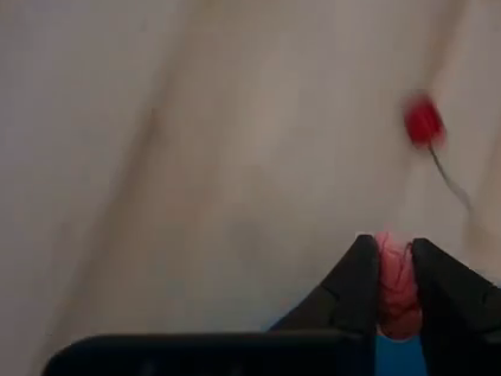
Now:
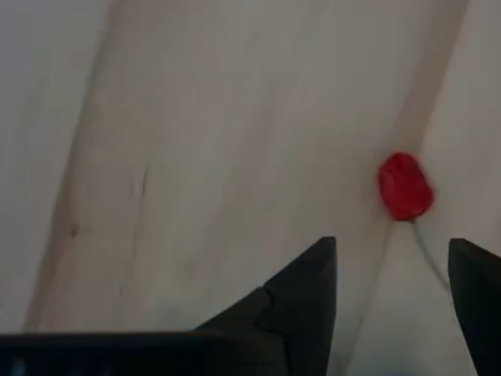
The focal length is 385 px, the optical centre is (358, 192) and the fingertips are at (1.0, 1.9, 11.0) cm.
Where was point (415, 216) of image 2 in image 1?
[431, 142]
